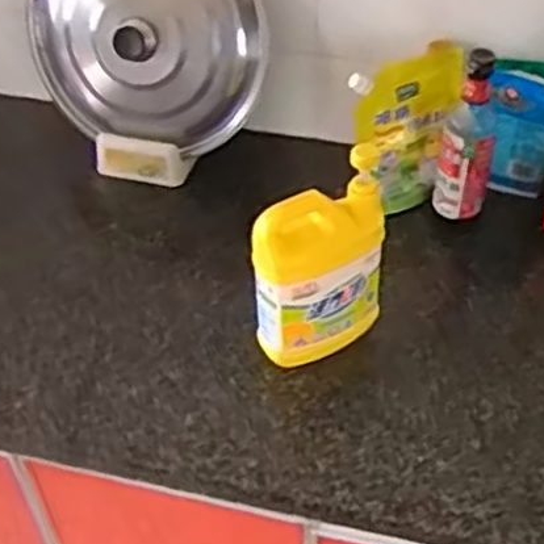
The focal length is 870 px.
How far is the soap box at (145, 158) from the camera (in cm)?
120.2
